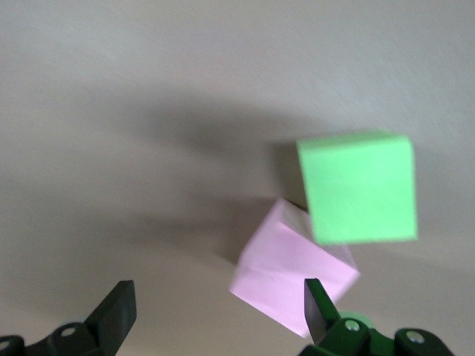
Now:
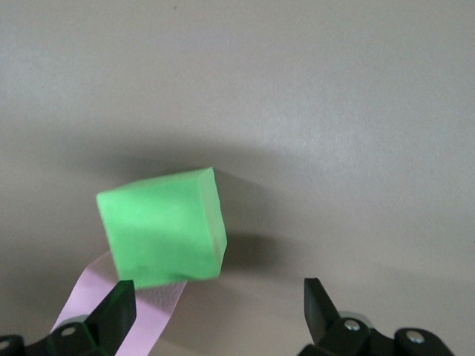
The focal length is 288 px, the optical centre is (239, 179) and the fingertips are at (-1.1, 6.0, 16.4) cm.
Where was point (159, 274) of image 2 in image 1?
[358, 230]
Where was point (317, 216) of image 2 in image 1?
out of view
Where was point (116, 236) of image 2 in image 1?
[318, 191]
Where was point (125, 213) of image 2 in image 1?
[327, 170]
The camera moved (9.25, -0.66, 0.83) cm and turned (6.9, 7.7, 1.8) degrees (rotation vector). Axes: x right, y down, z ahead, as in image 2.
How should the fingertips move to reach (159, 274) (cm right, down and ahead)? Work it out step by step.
Same point in image 1: (358, 230)
Lens distortion: small
With the camera's turn undone = (358, 230) rotated by (-6.9, -7.7, -1.8) degrees = (319, 260)
Parallax in x = 319 - 159 = 160 px
Pixels from centre = 319 - 239 = 80 px
Depth = (focal length * move right - pixels from centre * move ahead) / parallax = (288 * 9.25 - 80 * 0.83) / 160 = (2664 - 66.4) / 160 = 2597.6 / 160 = 16.2 cm
Right of the camera = (x - centre x) * depth / focal length = (159 - 239) * 16.2 / 288 = -4.5 cm
Down from the camera = (y - centre y) * depth / focal length = (274 - 179) * 16.2 / 288 = 5.3 cm
Offset = (right, down, depth) - fingertips = (-4.5, 5.3, 16.2) - (-1.1, 6.0, 16.4) = (-3.4, -0.7, -0.2) cm
Between the fingers? maybe
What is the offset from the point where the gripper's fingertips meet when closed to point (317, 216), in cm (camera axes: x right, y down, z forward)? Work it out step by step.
Same point in image 1: out of view, so can't triangulate
Depth by eye ≈ 21.3 cm
Right of the camera = (x - centre x) * depth / focal length = (317 - 239) * 21.3 / 288 = 5.8 cm
Down from the camera = (y - centre y) * depth / focal length = (216 - 179) * 21.3 / 288 = 2.7 cm
Offset = (right, down, depth) - fingertips = (5.8, 2.7, 21.3) - (-1.1, 6.0, 16.4) = (6.9, -3.3, 4.9) cm
Between the fingers? no
